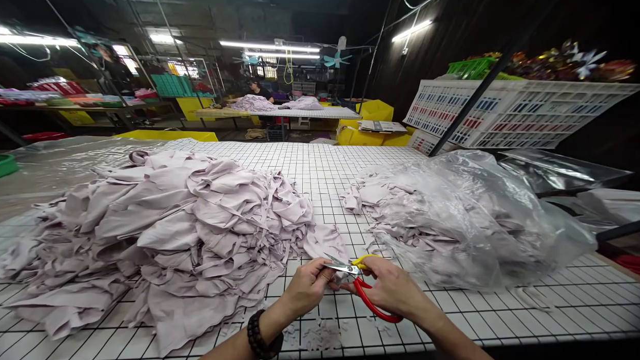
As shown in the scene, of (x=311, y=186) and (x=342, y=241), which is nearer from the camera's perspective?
(x=342, y=241)

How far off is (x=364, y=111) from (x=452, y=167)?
2140mm

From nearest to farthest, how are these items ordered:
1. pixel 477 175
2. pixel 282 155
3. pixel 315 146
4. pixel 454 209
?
pixel 454 209
pixel 477 175
pixel 282 155
pixel 315 146

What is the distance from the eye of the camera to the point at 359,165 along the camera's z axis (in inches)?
38.28

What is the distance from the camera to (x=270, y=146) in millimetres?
1153

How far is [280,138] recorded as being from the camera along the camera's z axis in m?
2.666

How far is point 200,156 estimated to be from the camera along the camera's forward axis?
524 millimetres

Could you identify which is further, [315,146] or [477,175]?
[315,146]

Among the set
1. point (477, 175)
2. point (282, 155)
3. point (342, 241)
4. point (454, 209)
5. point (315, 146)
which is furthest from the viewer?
point (315, 146)

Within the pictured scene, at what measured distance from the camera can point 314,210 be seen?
0.614m

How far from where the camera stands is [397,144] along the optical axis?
1.840m

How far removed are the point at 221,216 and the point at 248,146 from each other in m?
0.917

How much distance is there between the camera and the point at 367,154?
1.144 metres

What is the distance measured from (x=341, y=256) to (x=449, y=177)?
51.4cm

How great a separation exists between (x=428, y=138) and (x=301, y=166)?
1.119 meters

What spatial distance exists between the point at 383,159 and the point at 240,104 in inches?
99.29

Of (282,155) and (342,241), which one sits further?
(282,155)

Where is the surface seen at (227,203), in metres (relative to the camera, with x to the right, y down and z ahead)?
(-0.216, 0.074, 0.365)

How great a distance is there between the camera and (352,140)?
190.2 cm

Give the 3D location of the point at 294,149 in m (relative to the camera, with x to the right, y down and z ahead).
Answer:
(-0.184, -0.283, 1.121)

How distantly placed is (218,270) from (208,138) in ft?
4.904

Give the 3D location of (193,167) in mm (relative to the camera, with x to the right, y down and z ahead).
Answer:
(-349, -47, 425)

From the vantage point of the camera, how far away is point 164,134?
1353mm
